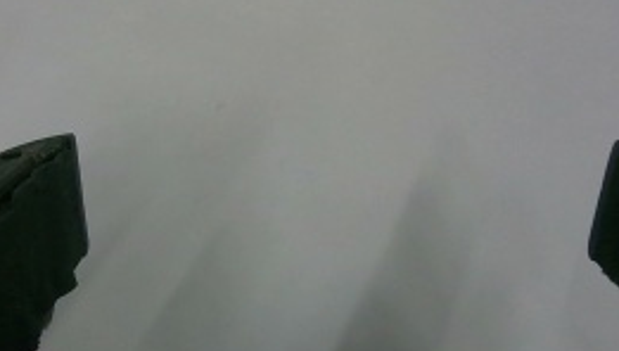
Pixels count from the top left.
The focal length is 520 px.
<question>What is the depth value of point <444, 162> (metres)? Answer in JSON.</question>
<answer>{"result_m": 0.160}</answer>
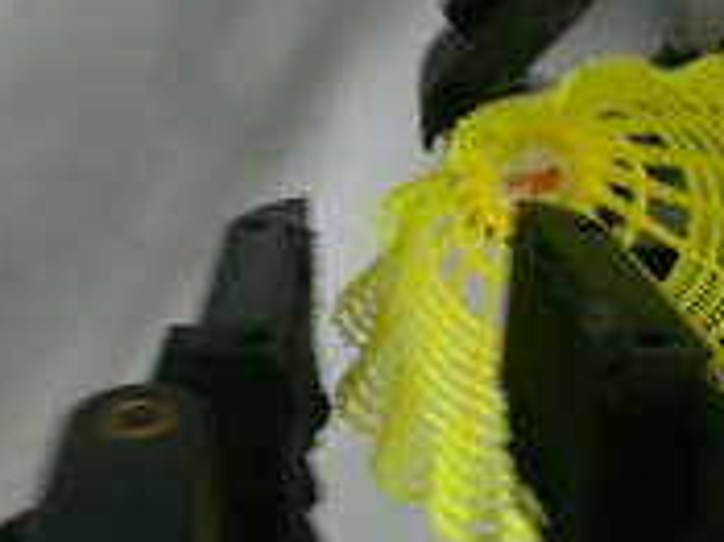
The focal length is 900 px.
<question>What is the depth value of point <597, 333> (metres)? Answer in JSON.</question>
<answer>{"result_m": 0.079}</answer>
